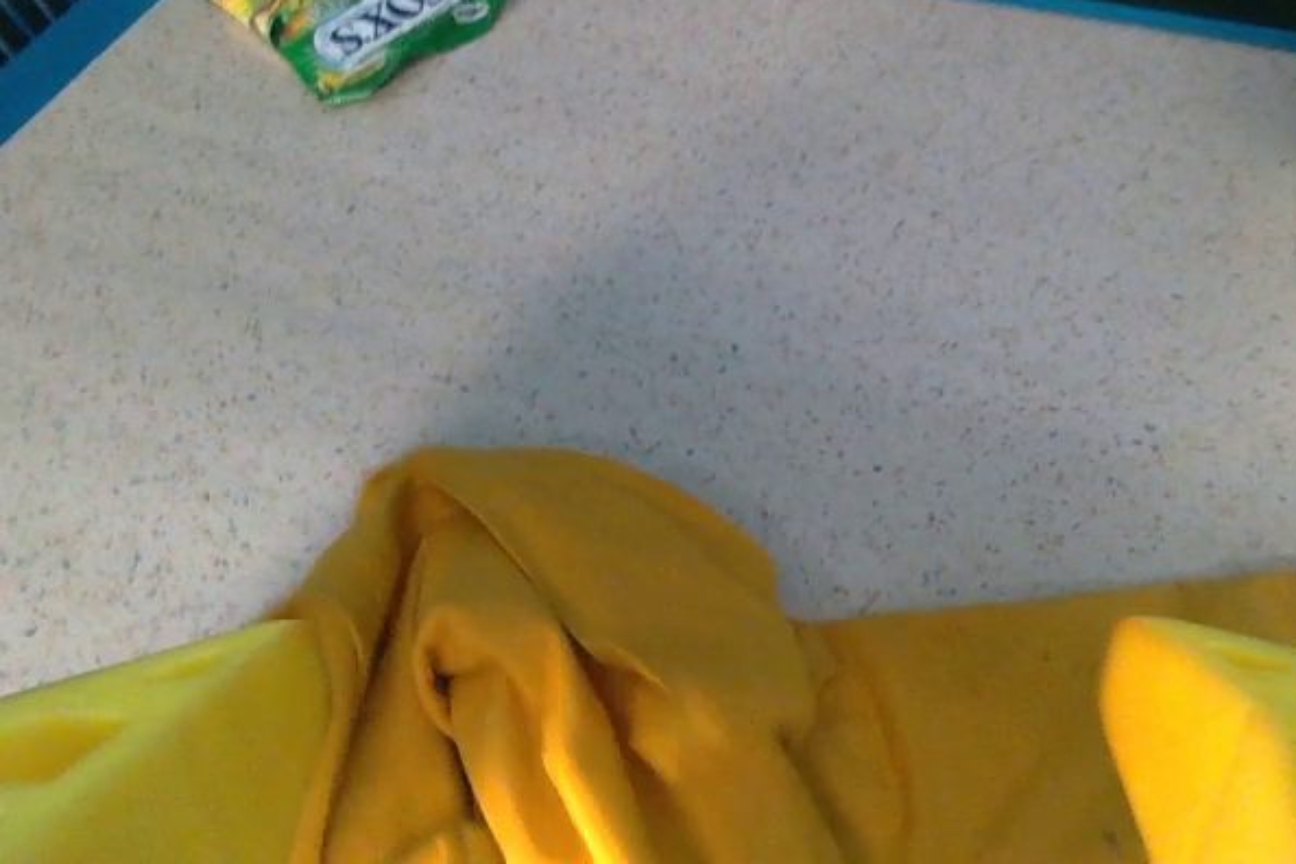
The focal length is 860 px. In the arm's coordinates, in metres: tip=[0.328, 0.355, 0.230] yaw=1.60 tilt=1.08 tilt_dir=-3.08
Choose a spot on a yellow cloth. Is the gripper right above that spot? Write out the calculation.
Yellow cloth: at (574, 677)
Where the gripper would land: (747, 839)
Gap right in the picture ≈ -0.046 m
Gap up in the picture ≈ 0.037 m
Picture right, in the arm's axes = (cos(yaw), sin(yaw)) = (cos(1.60), sin(1.60)) = (-0.029, 1.000)
Picture up, in the arm's axes = (-sin(yaw), cos(yaw)) = (-1.000, -0.029)
Move = gap right · picture right + gap up · picture up = -0.046 · (-0.029, 1.000) + 0.037 · (-1.000, -0.029) = (-0.036, -0.047) m
New position = tip + move = (0.328, 0.355) + (-0.036, -0.047) = (0.292, 0.308) m
Length of the move = √((-0.036)² + (-0.047)²) = 0.059 m
Lined up (within 0.02 m)? 0.059 ≥ 0.02, so no
